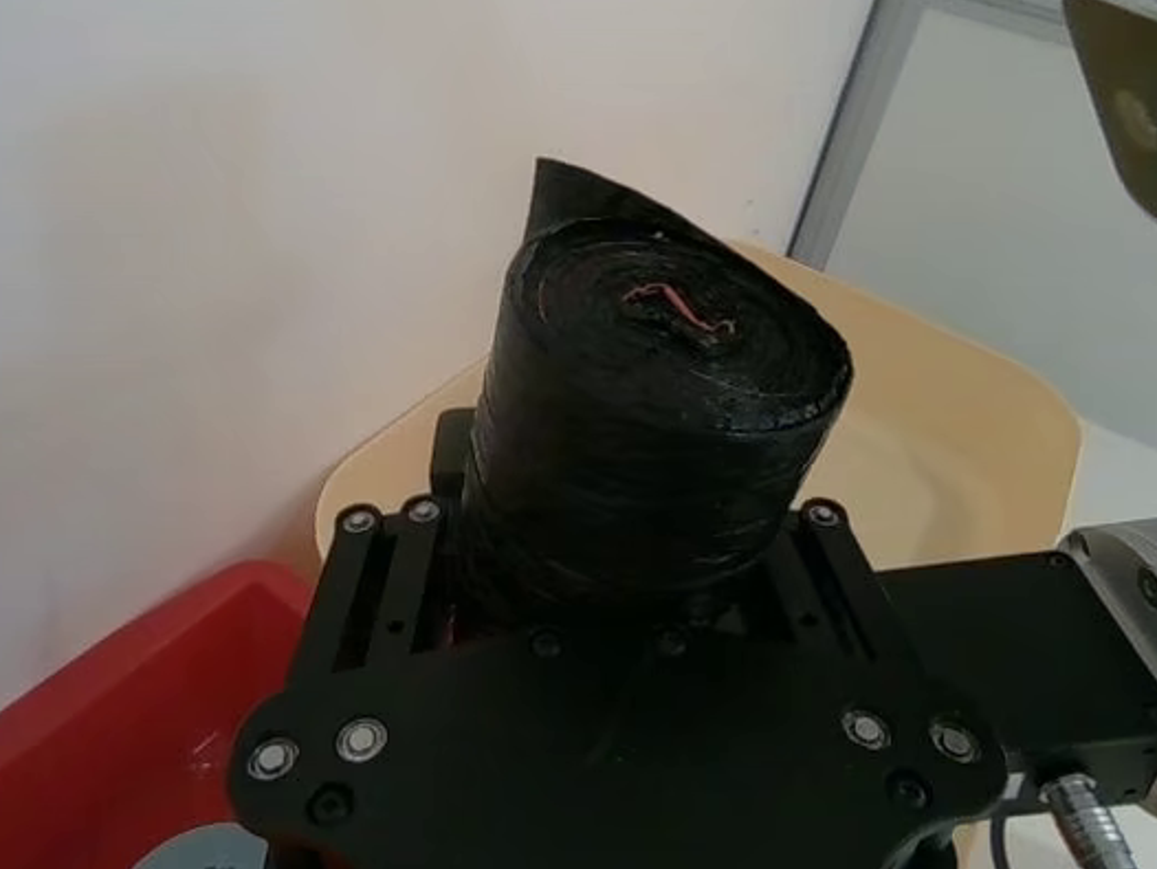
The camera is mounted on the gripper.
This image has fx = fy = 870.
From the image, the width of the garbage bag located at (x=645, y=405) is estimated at 4.7 cm.
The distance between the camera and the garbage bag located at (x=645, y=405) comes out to 10.7 cm.
